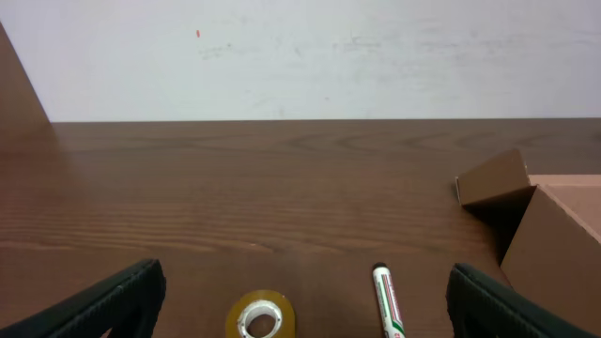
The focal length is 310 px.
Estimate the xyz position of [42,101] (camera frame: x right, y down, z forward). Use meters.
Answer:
(-0.522, -0.135, 0.603)

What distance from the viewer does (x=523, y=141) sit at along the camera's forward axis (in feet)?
1.710

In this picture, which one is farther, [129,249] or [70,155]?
[70,155]

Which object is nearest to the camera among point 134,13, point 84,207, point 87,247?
point 87,247

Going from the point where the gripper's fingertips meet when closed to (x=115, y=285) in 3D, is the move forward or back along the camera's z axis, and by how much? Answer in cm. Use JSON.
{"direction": "back", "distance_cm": 2.2}

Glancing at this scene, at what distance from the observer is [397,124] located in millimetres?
587

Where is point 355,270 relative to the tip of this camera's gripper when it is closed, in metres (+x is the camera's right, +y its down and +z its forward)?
(0.052, 0.066, 0.204)

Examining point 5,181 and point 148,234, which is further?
point 5,181

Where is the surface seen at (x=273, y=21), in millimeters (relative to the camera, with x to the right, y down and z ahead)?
(-50, -245, 502)

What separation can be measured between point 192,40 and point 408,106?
0.409 meters

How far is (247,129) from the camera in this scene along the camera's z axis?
58.3cm

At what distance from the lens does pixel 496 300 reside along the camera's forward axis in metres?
0.071

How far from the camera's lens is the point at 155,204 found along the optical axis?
39.5 cm

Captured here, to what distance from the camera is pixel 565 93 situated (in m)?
0.548

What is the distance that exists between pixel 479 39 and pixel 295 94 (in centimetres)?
32.5

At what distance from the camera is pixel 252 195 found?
40.6 centimetres

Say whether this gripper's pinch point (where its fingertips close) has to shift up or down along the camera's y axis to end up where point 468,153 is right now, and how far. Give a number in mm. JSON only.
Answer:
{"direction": "up", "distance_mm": 59}

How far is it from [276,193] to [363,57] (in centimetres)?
29.2

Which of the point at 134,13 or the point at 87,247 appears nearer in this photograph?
the point at 87,247

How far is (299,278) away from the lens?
0.293 meters

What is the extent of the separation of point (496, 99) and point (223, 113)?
1.693 ft

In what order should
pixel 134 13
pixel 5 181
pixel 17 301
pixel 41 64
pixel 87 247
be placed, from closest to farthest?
pixel 17 301 < pixel 87 247 < pixel 5 181 < pixel 134 13 < pixel 41 64

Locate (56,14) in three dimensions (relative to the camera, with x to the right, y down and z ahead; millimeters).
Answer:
(-421, -264, 514)

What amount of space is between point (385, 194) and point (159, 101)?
1.519 ft

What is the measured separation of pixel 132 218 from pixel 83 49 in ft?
1.230

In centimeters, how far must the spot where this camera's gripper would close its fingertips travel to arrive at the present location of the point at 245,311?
17.8

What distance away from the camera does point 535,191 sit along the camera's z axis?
0.245 m
